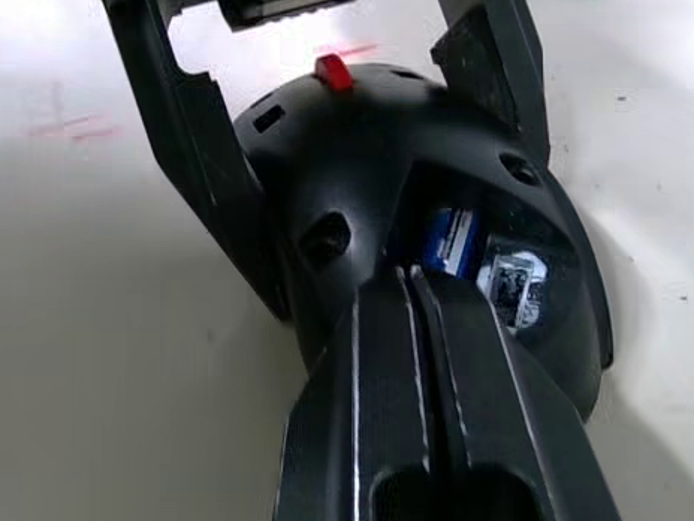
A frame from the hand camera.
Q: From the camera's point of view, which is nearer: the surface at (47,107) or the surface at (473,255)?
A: The surface at (473,255).
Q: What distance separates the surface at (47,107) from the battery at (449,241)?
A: 6.3 inches.
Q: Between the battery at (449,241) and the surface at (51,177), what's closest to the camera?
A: The battery at (449,241).
